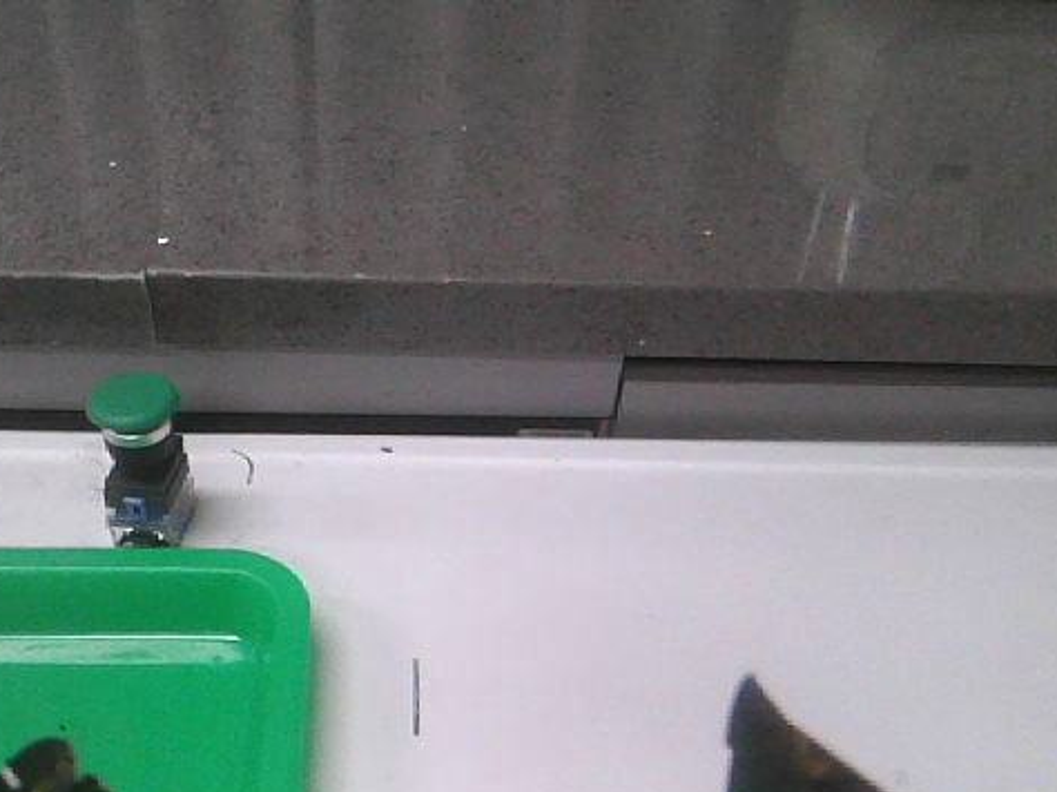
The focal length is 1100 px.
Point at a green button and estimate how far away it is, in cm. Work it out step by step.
Position in the image: (130, 402)
Opposite edges: (88, 403), (177, 403)
Span in the image = 177 - 88 = 89 px
Physical span: about 3.7 cm
Distance from the camera = focal length * physical span / span in the image = 1100 * 3.7 / 89 = 45.7 cm
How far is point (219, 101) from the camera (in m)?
0.65
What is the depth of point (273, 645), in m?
0.43
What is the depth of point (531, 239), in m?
0.53
